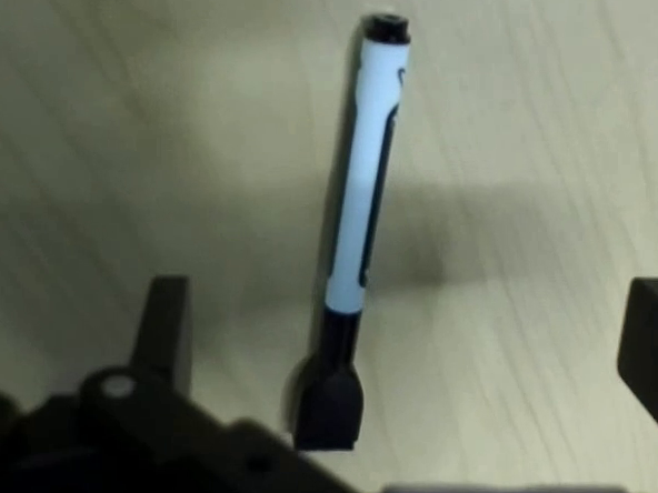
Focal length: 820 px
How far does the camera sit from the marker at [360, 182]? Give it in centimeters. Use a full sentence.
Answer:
The distance from the camera to the marker at [360, 182] is 19.4 centimeters.
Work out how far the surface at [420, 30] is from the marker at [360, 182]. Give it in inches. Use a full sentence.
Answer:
A string stretched from the surface at [420, 30] to the marker at [360, 182] would measure 1.5 inches.
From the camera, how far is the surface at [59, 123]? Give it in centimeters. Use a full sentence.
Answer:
Looking through the camera, the surface at [59, 123] is about 18.4 centimeters away.
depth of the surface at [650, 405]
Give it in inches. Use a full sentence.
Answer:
The camera sees the surface at [650, 405] at a depth of 6.2 inches.
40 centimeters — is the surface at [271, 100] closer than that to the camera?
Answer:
yes
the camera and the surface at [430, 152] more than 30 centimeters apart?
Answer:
no
